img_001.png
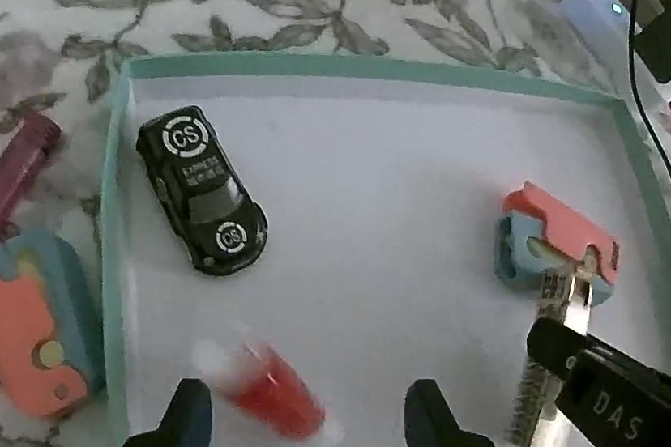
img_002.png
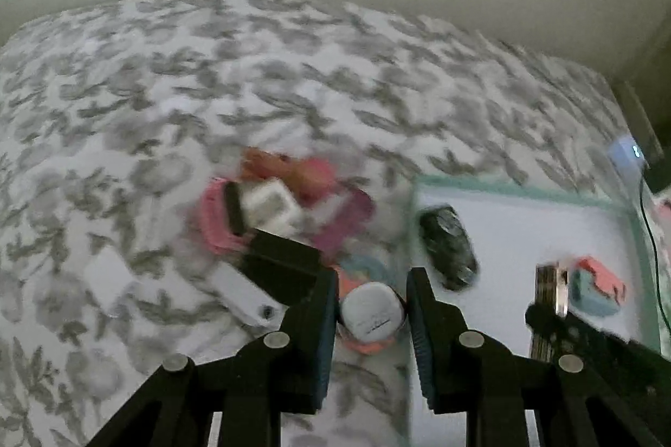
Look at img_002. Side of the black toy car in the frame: right.
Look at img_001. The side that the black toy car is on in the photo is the left.
